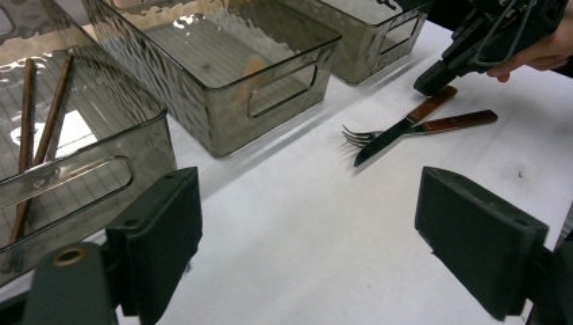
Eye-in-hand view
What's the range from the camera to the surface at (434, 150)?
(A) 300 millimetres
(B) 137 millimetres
(A) 300 millimetres
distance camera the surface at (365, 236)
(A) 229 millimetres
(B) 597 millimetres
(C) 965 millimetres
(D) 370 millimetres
(A) 229 millimetres
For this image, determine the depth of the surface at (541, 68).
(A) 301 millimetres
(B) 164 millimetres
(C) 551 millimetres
(A) 301 millimetres
